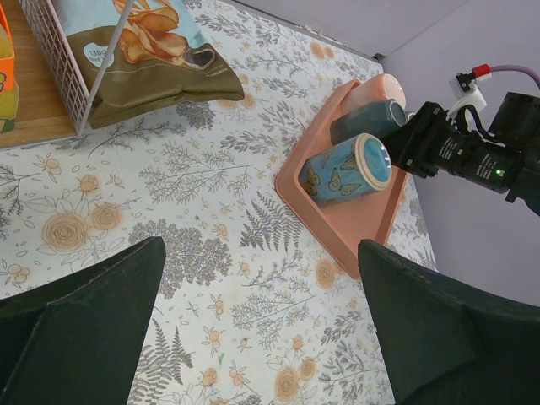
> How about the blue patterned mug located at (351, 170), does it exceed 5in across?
No.
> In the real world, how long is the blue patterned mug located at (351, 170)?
That's around 5.1in.
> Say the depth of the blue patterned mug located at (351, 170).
Somewhere near 17.3in.
